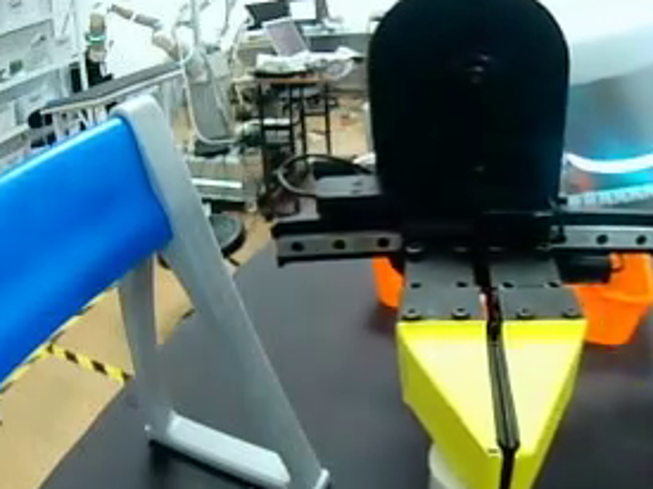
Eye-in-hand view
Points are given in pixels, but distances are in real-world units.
(1) Quick check: how far is pixel (580, 319) from pixel (169, 435)?
Solution: 35.6 centimeters
(2) Quick check: how far is pixel (257, 376) from pixel (324, 447)?
Solution: 12.1 centimeters
(3) Quick check: how far is pixel (580, 335) from pixel (248, 373)?
Solution: 21.3 centimeters
(4) Is pixel (248, 373) out past 70 centimeters from the camera? True or false?
Solution: false
(5) From this vantage point, how far off is pixel (302, 293)?
Solution: 56.3 centimeters
(6) Can you tell if pixel (324, 447) is more than 60 centimeters away from the camera? True or false?
Solution: false
(7) Determine whether pixel (580, 335) is positioned farther from the camera than pixel (169, 435). True or false?
Solution: false
